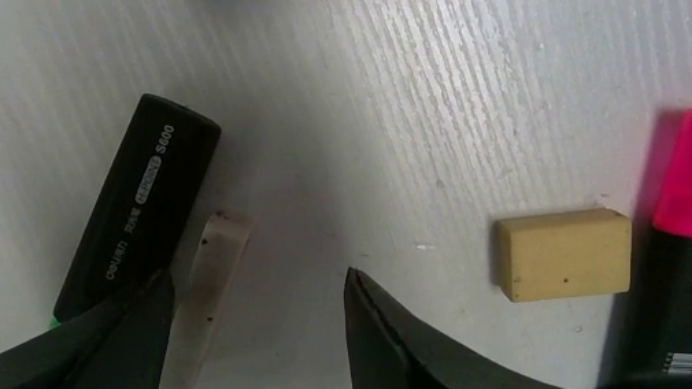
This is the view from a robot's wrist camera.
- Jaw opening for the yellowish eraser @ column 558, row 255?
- 0.023 m.
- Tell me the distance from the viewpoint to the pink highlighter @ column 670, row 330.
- 0.149 m.
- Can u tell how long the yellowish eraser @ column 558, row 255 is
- 0.034 m.
